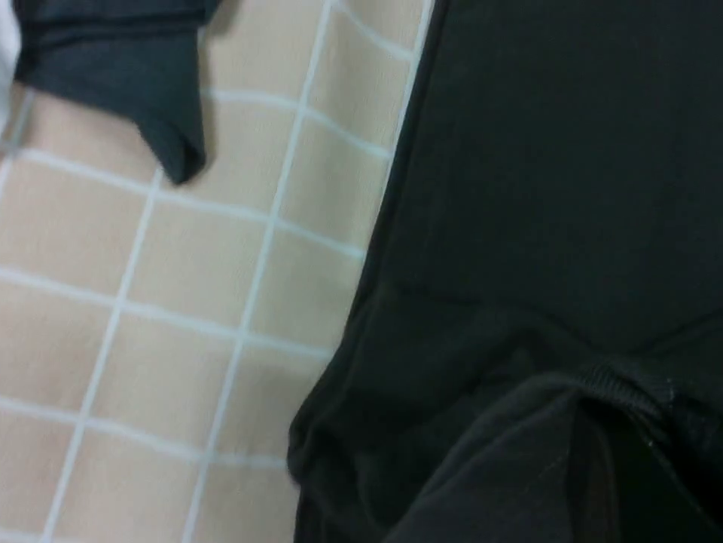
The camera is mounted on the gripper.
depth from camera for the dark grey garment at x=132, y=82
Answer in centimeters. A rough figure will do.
23cm

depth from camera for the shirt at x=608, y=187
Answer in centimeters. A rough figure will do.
28cm

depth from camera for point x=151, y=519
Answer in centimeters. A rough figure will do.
23cm

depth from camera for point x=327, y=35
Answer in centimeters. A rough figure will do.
25cm

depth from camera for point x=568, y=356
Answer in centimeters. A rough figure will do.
27cm

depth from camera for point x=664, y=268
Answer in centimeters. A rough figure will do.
28cm

